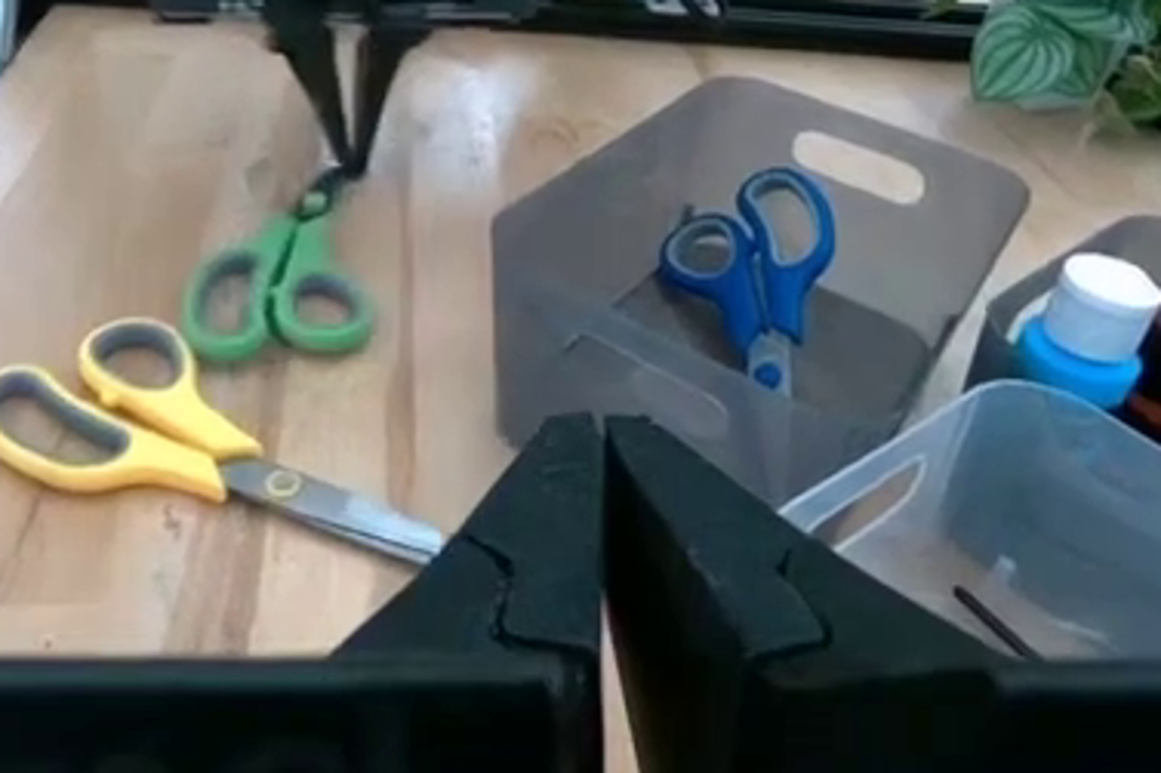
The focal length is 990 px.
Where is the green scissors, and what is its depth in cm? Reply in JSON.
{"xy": [287, 269], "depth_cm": 42.6}
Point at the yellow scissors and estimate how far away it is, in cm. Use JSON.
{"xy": [177, 448], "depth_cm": 32.9}
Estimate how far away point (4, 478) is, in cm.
32.1
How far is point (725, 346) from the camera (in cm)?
41.3
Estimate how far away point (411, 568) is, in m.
0.308
